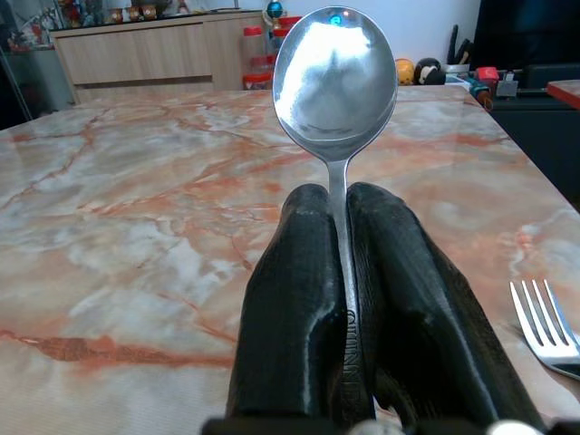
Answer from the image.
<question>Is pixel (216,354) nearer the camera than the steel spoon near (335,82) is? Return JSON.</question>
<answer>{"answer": false}</answer>
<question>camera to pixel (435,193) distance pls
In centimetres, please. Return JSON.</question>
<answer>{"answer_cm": 35.2}</answer>
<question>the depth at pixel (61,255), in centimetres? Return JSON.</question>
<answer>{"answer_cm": 30.9}</answer>
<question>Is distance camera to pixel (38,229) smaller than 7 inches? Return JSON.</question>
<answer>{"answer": false}</answer>
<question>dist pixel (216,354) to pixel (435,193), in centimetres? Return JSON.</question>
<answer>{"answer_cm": 25.3}</answer>
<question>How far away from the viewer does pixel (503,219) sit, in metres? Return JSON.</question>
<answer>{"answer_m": 0.302}</answer>
